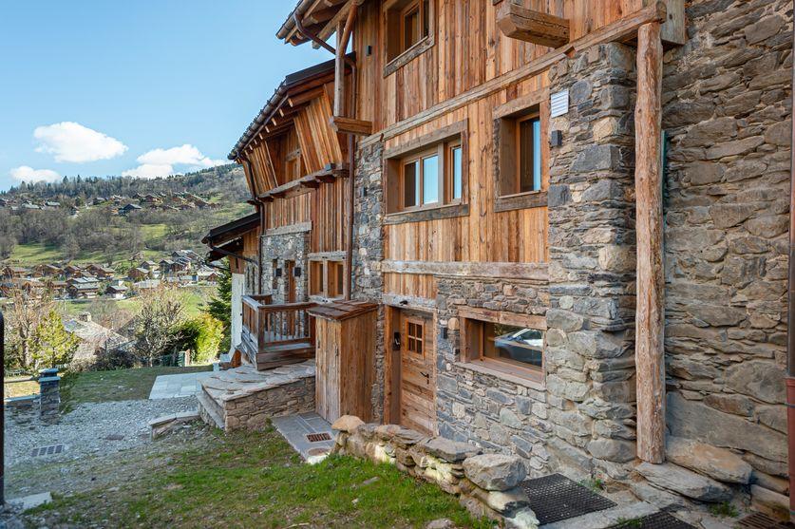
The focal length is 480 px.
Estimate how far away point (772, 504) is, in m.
3.656
